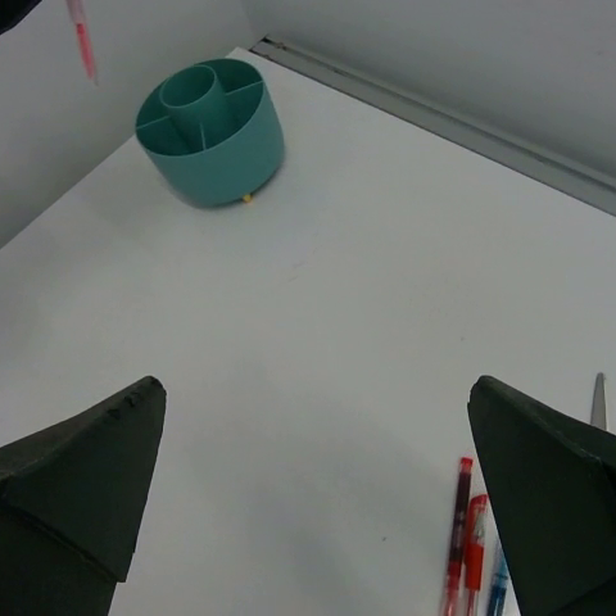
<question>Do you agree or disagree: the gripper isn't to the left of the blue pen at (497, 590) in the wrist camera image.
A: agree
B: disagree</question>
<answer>B</answer>
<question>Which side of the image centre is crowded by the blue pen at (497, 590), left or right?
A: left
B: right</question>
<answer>B</answer>
